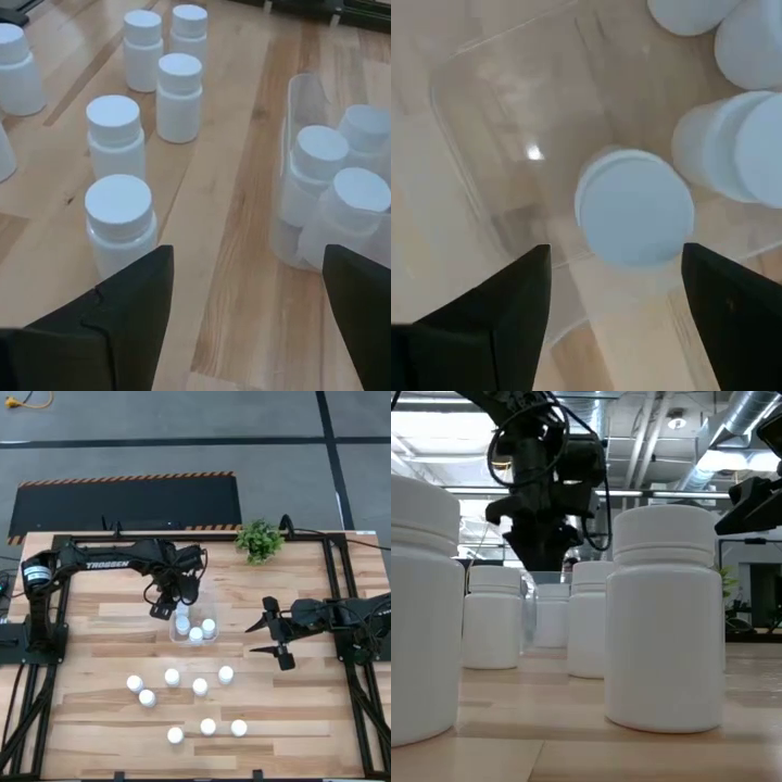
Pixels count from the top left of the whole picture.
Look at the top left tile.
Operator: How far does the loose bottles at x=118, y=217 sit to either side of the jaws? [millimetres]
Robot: Relative to the jaws, the side-to-side position of the loose bottles at x=118, y=217 is 61 mm left.
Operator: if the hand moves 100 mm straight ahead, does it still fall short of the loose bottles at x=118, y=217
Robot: No.
